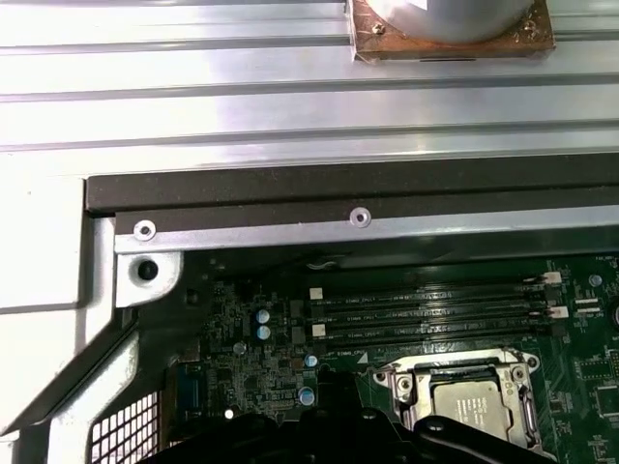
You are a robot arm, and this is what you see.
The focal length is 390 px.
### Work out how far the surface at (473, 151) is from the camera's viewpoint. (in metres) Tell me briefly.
The surface at (473, 151) sits 0.285 m from the camera.

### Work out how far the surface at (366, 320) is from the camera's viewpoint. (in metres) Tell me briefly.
The surface at (366, 320) sits 0.232 m from the camera.

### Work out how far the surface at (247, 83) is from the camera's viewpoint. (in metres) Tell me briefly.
The surface at (247, 83) sits 0.286 m from the camera.

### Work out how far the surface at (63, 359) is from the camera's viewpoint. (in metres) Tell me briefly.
The surface at (63, 359) sits 0.083 m from the camera.

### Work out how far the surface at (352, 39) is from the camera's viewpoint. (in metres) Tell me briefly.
The surface at (352, 39) sits 0.291 m from the camera.

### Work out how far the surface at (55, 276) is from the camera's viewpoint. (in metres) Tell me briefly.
The surface at (55, 276) sits 0.083 m from the camera.

